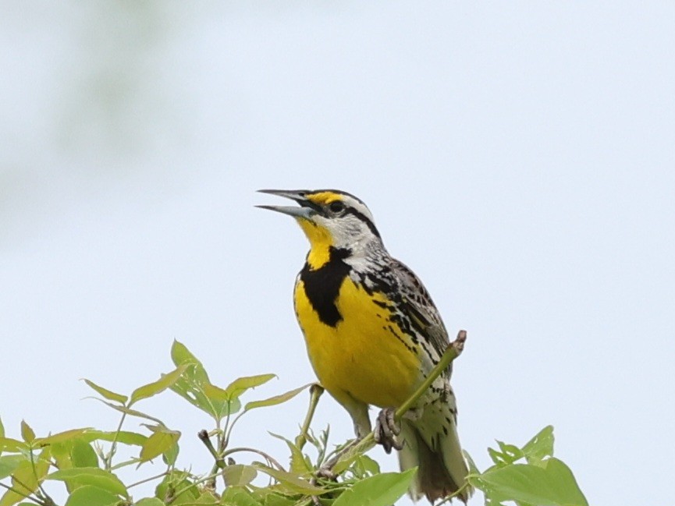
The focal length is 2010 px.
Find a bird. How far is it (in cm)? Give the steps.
Location: (374, 337)
Edges: (307, 191), (463, 500)
Span in the image = √((463 − 307)² + (500 − 191)²) = 346 px
Physical span ≈ 20.0 cm
Depth = focal length × physical span ÷ span in the image = 2010 × 20.0 ÷ 346 = 116.2 cm
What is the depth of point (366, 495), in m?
0.657
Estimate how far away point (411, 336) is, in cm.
116.2
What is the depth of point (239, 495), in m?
0.663
